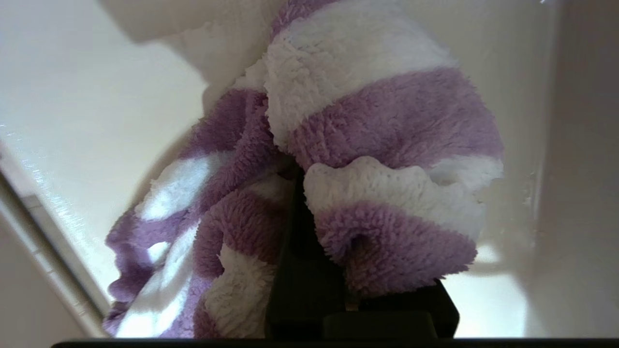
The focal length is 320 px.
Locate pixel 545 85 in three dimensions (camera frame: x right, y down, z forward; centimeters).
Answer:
(9.7, -3.8, 12.8)

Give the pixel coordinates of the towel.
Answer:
[377, 120]

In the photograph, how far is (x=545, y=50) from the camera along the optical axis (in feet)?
0.402

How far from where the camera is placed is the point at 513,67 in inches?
4.97

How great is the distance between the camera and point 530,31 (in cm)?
12.0

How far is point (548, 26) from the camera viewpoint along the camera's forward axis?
4.68 inches

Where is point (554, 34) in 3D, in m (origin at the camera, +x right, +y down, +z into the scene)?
(0.095, -0.055, 0.120)

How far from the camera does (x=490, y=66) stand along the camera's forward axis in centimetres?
12.7

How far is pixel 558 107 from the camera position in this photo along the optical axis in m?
0.129

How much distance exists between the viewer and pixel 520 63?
4.93 inches

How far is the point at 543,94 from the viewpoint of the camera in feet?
0.426

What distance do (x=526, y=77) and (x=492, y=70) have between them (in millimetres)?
15
